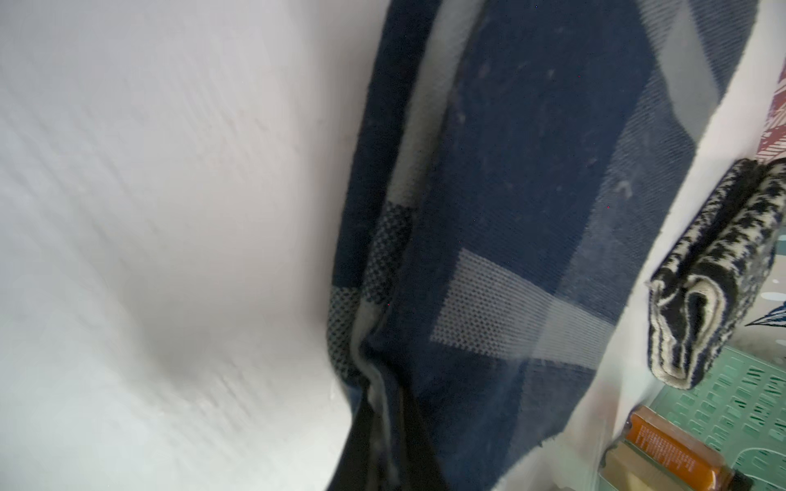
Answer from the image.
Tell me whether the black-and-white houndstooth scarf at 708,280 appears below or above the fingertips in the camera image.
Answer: above
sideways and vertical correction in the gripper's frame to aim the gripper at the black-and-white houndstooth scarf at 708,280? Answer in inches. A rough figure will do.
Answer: right 11in and down 2in
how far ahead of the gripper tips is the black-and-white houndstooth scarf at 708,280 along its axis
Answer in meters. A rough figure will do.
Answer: roughly 0.15m
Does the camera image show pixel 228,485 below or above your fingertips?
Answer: below
